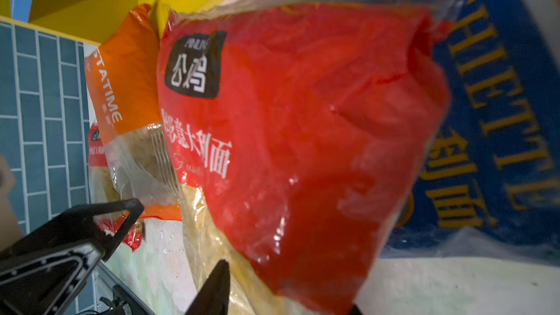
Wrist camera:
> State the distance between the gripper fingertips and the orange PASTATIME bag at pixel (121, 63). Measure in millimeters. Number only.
295
